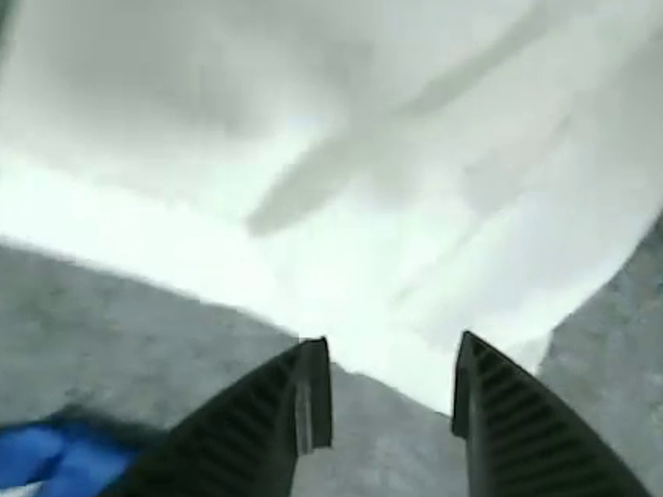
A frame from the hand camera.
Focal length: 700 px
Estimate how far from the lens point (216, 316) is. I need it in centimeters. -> about 18.5 cm
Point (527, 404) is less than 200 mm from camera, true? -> yes
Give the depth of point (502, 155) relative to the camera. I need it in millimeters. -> about 170 mm
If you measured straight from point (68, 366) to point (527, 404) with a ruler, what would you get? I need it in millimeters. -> about 128 mm
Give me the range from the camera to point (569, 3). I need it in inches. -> about 6.1 in
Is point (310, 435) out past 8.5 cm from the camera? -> yes
